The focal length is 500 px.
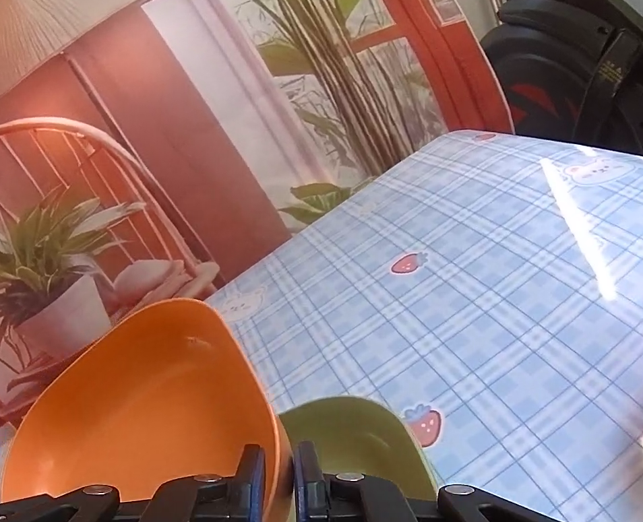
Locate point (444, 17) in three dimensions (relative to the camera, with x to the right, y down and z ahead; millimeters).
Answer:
(188, -372, 686)

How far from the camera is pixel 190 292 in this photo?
72.9 centimetres

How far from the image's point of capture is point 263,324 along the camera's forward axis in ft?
1.483

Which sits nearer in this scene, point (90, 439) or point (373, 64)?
point (90, 439)

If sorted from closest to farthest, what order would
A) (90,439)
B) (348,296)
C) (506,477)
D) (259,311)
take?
(90,439)
(506,477)
(348,296)
(259,311)

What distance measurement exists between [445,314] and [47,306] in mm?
569

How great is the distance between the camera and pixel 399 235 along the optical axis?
1.515ft

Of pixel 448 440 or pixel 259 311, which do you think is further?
pixel 259 311

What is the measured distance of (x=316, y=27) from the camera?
0.649m

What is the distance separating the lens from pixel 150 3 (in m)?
0.561

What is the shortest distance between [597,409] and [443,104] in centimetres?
59.8

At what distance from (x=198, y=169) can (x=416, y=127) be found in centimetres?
33.0

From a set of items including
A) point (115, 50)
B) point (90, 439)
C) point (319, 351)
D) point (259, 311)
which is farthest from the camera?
point (115, 50)

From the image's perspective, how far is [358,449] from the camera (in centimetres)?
25.4

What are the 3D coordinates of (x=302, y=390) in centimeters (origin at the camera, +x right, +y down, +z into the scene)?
(-1.3, 9.3, 35.5)

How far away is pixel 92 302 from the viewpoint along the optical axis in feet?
2.212

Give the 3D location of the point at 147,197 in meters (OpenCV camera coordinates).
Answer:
(-0.235, -0.092, 0.657)

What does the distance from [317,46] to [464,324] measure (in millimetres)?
484

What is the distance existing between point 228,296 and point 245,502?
45.8cm

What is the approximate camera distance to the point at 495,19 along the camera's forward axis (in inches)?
40.85

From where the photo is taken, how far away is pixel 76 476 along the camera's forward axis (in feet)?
0.560

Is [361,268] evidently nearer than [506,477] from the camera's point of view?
No

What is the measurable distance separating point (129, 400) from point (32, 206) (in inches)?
20.70
